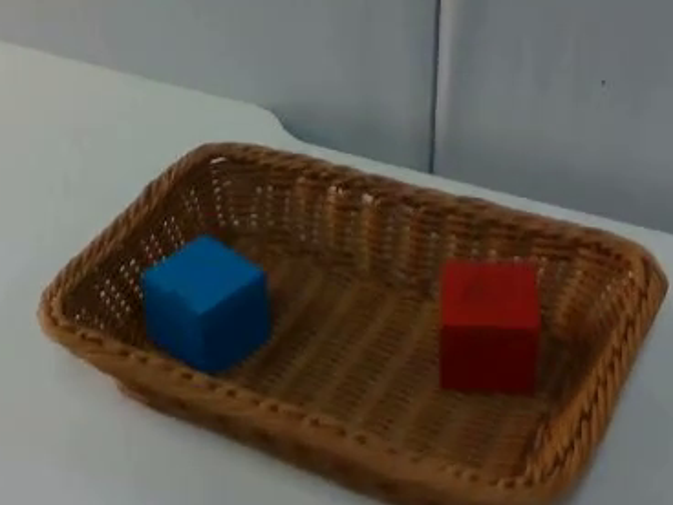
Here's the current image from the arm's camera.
Counting the blue cube near (209, 310) and the solid red cube near (489, 328), how many lie further right in the image than the solid red cube near (489, 328): none or one?
=> none
If the camera rolled a half turn around its lens axis, which side of the image would the solid red cube near (489, 328) be on, left or right?
=> left
Turning the picture 90 degrees clockwise into portrait, which half would hold the blue cube near (209, 310), the top or bottom?
=> top
Does the basket near (342, 399) need a smaller clear spot on the shelf than the blue cube near (209, 310) before the robot sets it down?
=> no
